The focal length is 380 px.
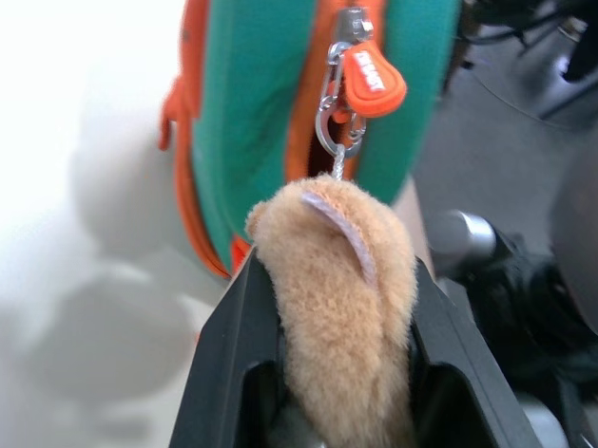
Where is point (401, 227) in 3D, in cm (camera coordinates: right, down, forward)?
(1.9, 0.1, 7.1)

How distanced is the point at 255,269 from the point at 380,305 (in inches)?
0.97

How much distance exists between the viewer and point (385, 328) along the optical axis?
0.203ft

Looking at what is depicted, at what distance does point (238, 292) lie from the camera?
0.228 ft

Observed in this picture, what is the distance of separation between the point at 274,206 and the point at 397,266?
0.087 ft

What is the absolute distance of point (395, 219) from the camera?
2.78 inches

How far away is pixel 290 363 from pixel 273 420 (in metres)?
0.01

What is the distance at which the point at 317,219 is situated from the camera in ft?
0.22

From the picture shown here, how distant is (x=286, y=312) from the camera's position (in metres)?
0.06

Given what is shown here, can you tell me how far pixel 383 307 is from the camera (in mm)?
62

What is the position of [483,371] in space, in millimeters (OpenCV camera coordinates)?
(29, 23, 58)

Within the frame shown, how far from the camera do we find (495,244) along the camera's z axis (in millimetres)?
459

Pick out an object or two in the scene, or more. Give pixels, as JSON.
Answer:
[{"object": "backpack", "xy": [251, 109]}]

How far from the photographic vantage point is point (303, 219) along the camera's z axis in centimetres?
6.9

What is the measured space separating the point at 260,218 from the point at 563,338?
37.4 centimetres
